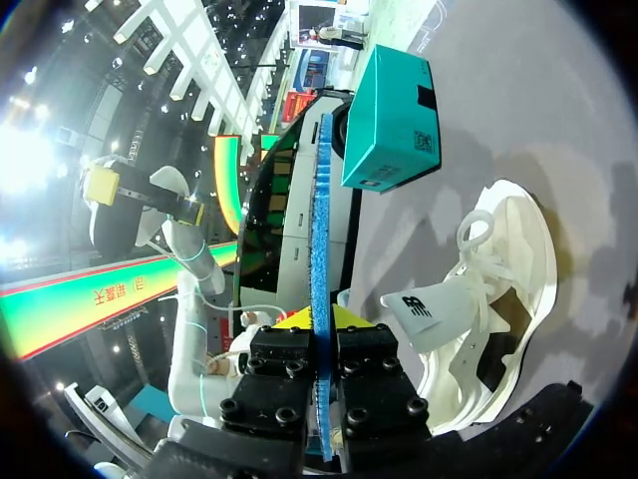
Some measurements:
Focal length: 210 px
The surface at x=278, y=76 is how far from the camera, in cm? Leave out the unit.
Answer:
579.8
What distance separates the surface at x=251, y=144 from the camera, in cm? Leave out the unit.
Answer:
581.7
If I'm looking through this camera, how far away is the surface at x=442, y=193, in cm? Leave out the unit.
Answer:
34.4
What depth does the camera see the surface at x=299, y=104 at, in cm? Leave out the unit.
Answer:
568.8
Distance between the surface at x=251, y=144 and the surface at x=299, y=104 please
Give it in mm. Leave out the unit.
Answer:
1924
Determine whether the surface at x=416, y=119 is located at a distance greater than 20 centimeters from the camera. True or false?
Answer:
True
